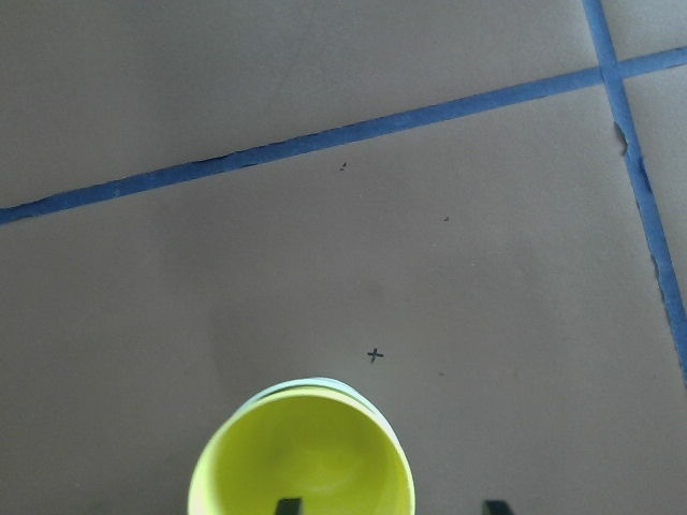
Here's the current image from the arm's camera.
**Estimate how far from the lens pixel (529, 151) is. (in cm)**
27.7 centimeters

**Estimate how far from the lens pixel (508, 456) is. (in cm)**
26.8 centimeters

**Estimate how far from the lens pixel (505, 189) is. (in cm)**
27.6 centimeters

**Estimate how far from the lens pixel (638, 469) is. (in cm)**
26.6 centimeters

**Estimate how far from the lens pixel (327, 70) is. (in cm)**
28.1 centimeters

**Estimate how far from the lens pixel (602, 68) is. (in cm)**
27.8 centimeters

**What depth does the camera see pixel (242, 73) at, in cm?**
28.2 centimeters

